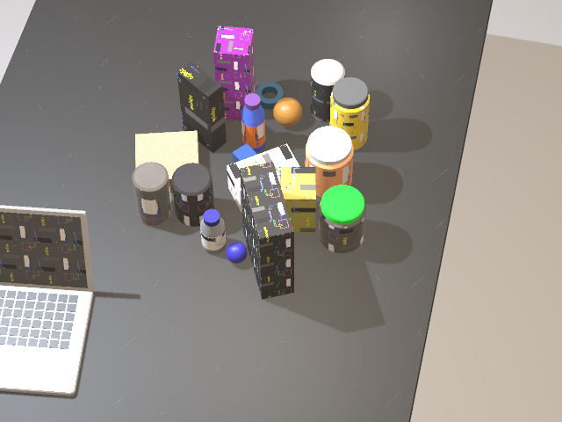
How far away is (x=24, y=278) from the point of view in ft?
8.809

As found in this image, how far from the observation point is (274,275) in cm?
263.7

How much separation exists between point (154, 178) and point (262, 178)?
0.224 meters

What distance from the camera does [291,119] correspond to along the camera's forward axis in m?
2.876

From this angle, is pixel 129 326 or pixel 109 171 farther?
pixel 109 171

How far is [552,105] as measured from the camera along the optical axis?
13.197ft

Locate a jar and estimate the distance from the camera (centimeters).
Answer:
[342,219], 265.9 centimeters

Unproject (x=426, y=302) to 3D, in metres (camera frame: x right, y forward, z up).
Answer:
(0.264, 2.689, -0.166)

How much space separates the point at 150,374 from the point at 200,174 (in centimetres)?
37.8

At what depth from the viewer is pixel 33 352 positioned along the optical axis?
2625 millimetres

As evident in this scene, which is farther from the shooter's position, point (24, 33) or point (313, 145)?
point (24, 33)

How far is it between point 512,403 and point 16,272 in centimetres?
137.8

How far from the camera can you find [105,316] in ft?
8.787

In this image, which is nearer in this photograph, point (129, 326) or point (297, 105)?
point (129, 326)

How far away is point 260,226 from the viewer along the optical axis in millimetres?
2540

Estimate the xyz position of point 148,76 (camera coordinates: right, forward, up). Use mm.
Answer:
(-267, 2989, 272)

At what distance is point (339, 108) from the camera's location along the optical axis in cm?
277.7

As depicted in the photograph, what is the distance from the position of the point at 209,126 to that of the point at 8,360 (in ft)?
1.904
